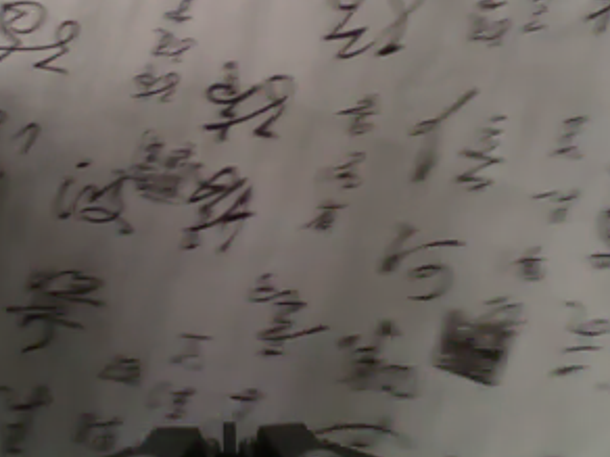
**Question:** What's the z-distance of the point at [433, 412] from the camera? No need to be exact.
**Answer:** 0.46 metres

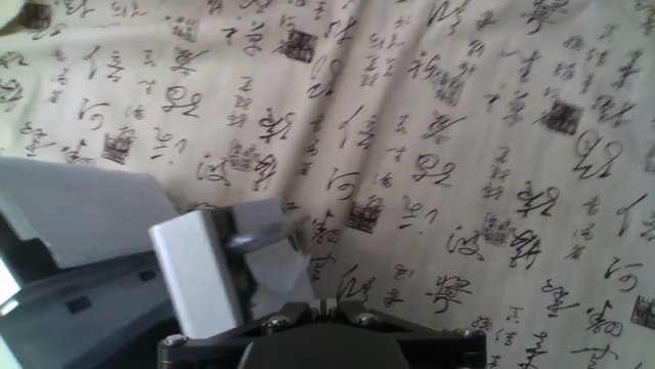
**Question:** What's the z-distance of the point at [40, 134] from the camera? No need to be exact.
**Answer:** 0.52 metres

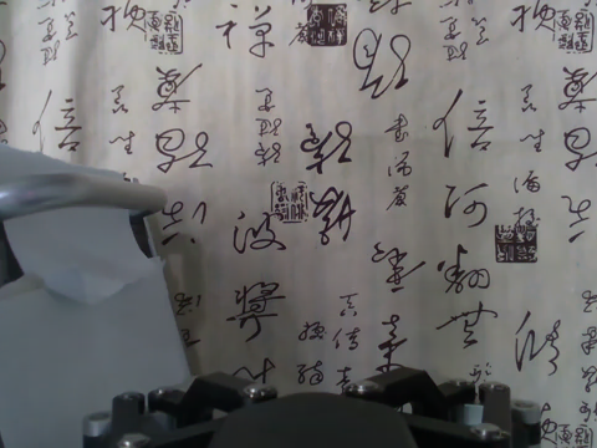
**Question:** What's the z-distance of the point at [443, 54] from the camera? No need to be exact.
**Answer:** 0.42 metres

